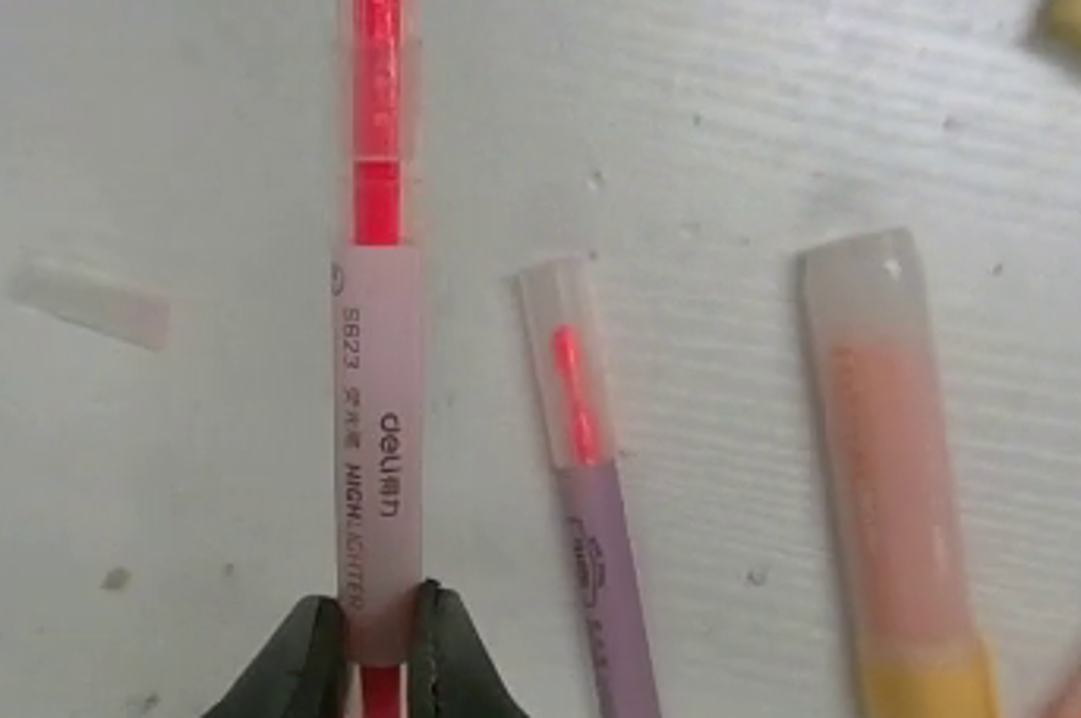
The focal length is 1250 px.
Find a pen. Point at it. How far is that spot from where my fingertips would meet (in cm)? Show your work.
Where the fingertips would meet: pixel (384, 619), depth ≈ 14.9 cm
Pen: pixel (921, 656), depth ≈ 22.1 cm
Ahead = object depth − fingertip depth = 22.1 − 14.9 = 7.2 cm
Right of the fingertips ≈ 9.3 cm
Down from the fingertips ≈ 1.6 cm
Total distance = √(ahead² + right² + down²) = √(7.2² + 9.3² + 1.6²) = 11.9 cm
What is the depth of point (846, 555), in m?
0.233
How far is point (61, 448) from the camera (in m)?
0.257
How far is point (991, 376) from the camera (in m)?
0.228
